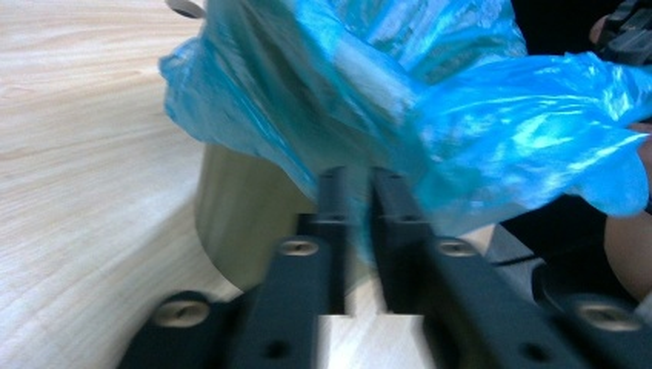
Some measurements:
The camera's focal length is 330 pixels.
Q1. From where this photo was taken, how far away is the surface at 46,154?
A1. About 24.1 centimeters

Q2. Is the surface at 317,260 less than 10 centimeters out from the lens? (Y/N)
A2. Y

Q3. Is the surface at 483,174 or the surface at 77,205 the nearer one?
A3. The surface at 483,174

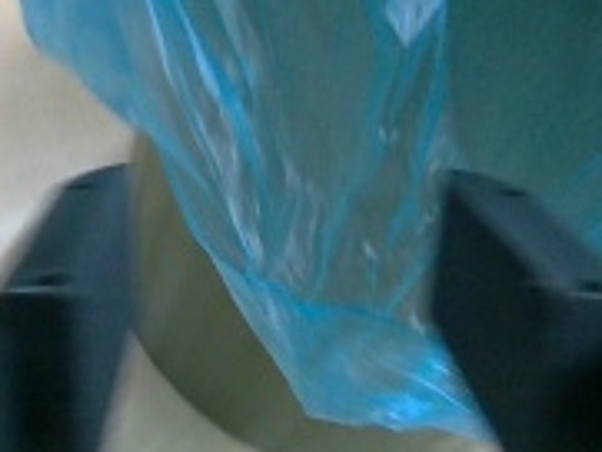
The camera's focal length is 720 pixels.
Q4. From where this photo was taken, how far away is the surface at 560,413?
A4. About 8.1 centimeters

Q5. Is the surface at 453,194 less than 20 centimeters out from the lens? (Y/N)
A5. Y

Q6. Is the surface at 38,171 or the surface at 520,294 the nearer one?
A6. The surface at 520,294

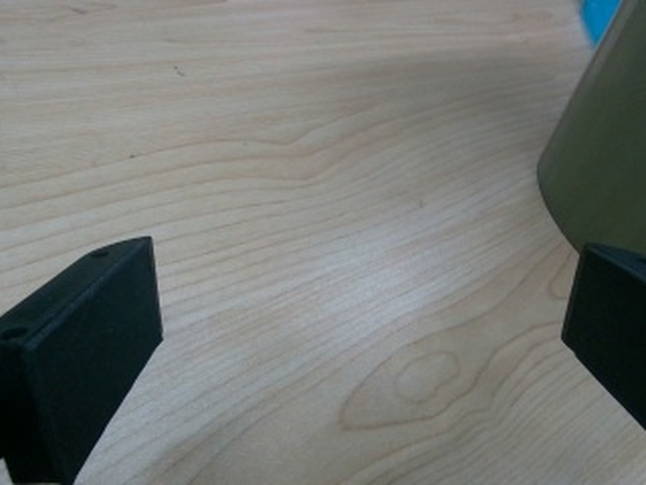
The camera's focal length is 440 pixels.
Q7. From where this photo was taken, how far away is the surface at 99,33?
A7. About 24.3 centimeters

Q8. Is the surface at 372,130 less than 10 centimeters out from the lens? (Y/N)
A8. N

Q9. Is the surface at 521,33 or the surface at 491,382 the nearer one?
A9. The surface at 491,382

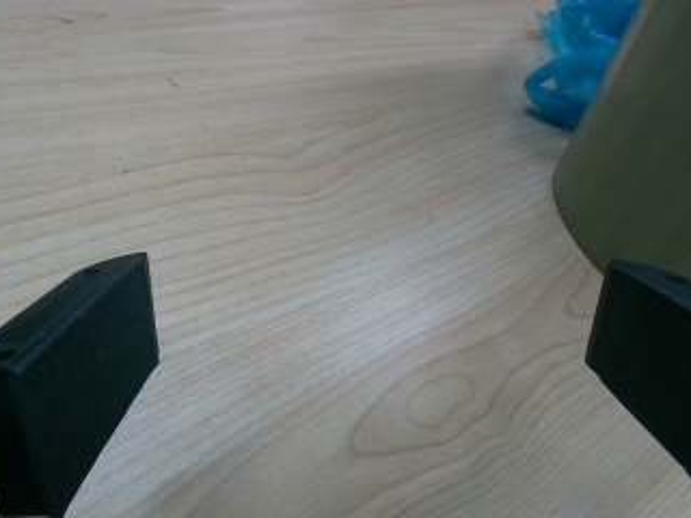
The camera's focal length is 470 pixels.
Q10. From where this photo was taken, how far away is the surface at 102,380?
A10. About 7.3 centimeters

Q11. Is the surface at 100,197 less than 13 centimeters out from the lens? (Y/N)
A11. N

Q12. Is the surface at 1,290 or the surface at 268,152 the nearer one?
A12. The surface at 1,290

